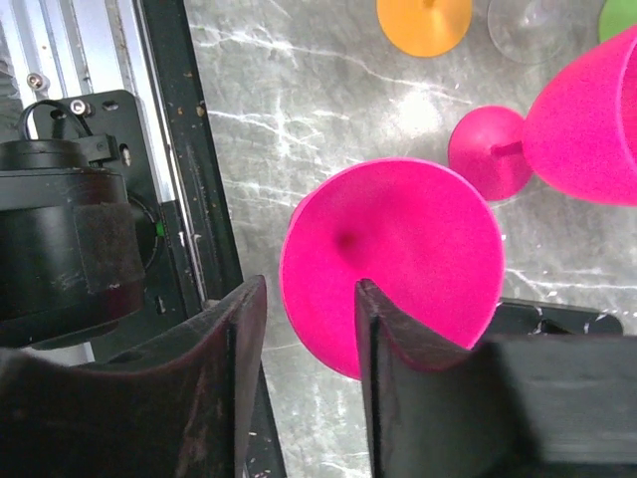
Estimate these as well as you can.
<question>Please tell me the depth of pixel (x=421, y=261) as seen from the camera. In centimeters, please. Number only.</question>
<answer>18.5</answer>
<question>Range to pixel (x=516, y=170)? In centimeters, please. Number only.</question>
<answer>31.2</answer>
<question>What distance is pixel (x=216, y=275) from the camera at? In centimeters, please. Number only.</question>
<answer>31.1</answer>
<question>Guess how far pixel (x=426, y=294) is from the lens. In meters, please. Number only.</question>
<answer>0.178</answer>
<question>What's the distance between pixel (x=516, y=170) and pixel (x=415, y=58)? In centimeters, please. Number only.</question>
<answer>11.9</answer>
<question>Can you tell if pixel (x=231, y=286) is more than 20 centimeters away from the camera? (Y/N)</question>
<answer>Y</answer>
